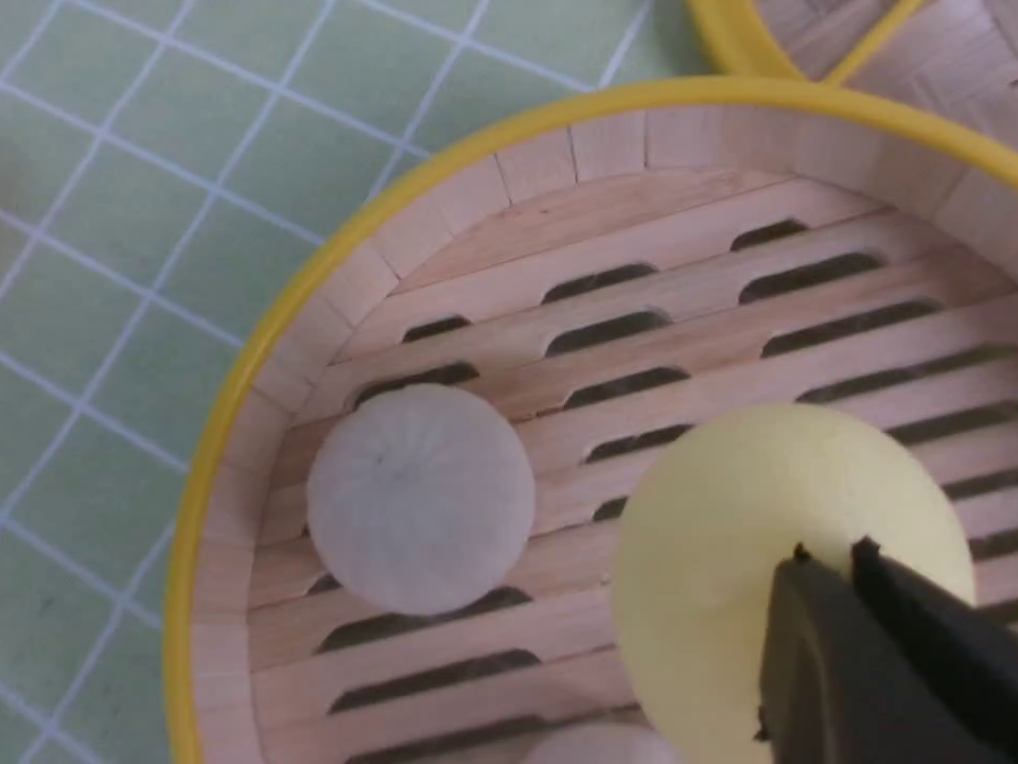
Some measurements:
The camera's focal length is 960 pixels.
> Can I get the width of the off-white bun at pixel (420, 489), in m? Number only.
0.051
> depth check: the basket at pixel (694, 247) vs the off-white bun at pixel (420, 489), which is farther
basket
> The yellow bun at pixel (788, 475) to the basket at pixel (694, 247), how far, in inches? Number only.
5.2
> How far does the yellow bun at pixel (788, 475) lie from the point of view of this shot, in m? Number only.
0.125
